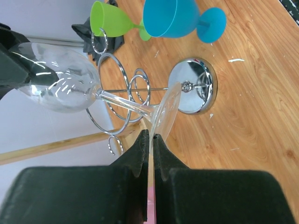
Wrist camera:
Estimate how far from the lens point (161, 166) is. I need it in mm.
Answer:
80 mm.
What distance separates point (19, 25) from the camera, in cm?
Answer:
75.3 cm.
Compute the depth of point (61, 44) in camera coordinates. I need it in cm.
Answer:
89.9 cm.
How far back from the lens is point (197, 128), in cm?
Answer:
48.3 cm.
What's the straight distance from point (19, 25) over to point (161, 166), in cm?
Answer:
96.0 cm.
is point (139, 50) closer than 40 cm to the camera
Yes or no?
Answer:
No.
